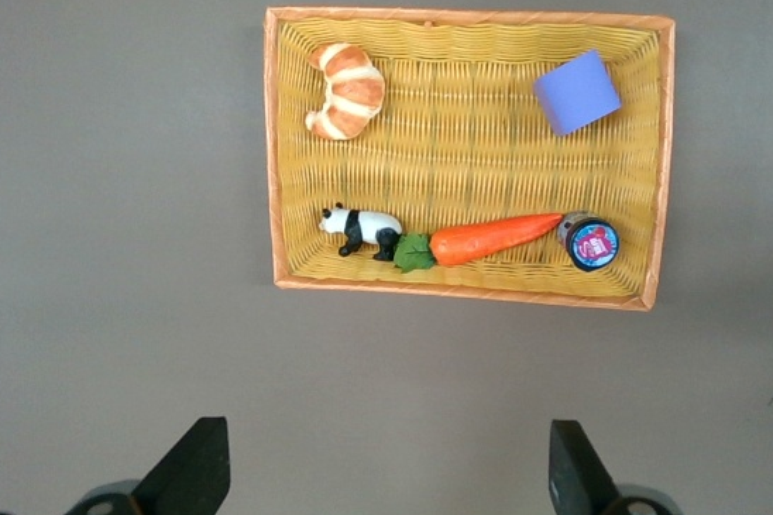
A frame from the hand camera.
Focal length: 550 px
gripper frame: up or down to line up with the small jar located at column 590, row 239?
up

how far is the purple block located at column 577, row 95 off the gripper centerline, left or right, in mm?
right 156

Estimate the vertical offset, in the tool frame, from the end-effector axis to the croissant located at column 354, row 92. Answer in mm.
up 183

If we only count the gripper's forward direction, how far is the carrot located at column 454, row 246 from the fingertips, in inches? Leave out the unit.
16.9

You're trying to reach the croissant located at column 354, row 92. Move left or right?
left

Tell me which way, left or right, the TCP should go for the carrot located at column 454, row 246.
right

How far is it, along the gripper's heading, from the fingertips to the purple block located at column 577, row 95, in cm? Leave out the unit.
37.1

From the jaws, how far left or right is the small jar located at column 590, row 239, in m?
right 0.168

